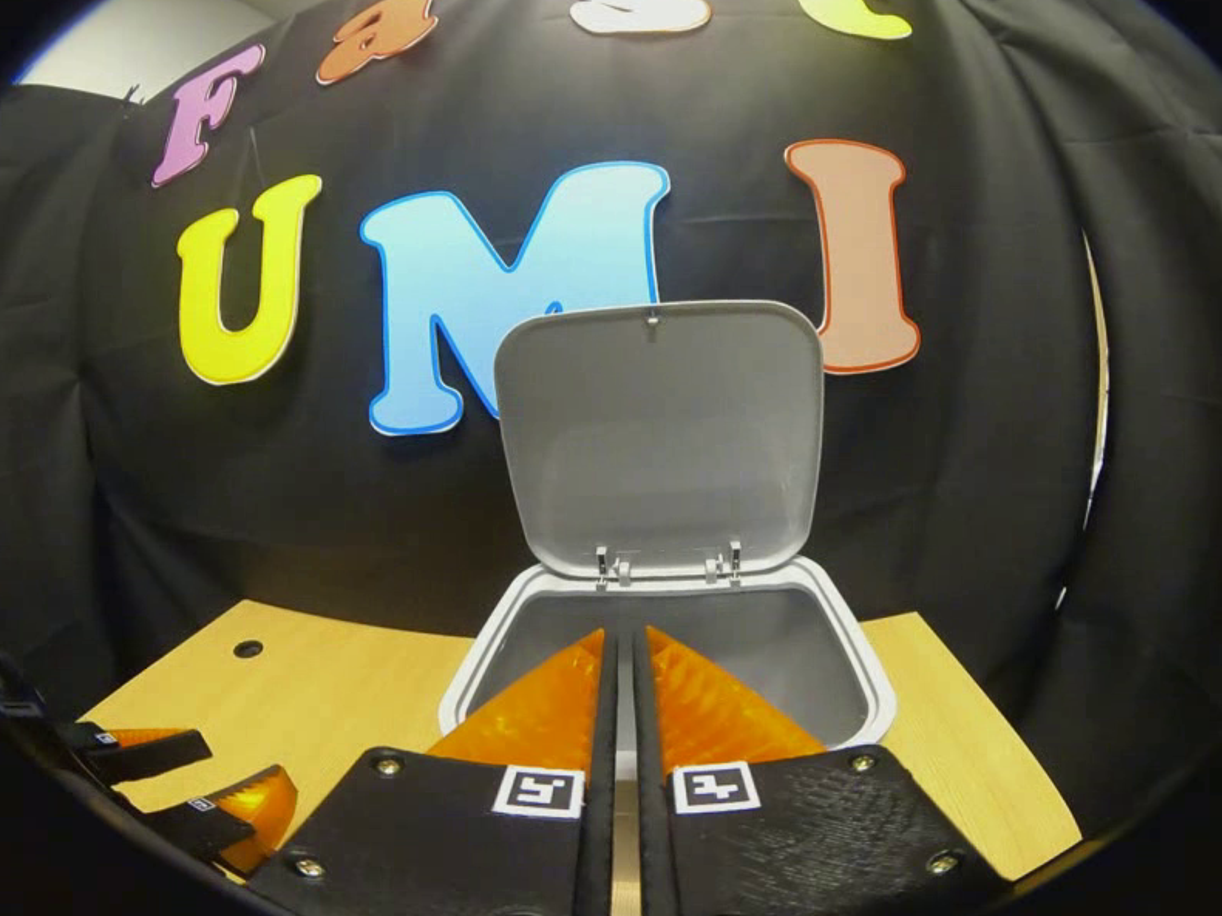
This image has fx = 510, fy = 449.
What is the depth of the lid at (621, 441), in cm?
28.2
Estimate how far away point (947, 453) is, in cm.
53.0
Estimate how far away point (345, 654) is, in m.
0.59
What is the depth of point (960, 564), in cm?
56.8
